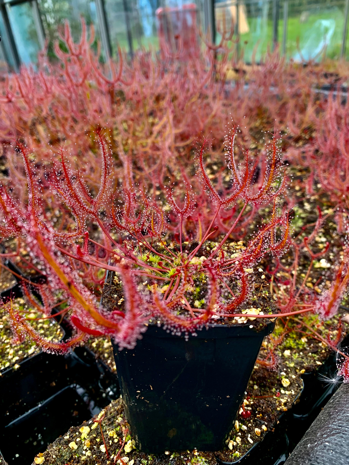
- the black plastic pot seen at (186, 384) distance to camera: 23.6 centimetres
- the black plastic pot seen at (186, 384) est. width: 9.5 centimetres
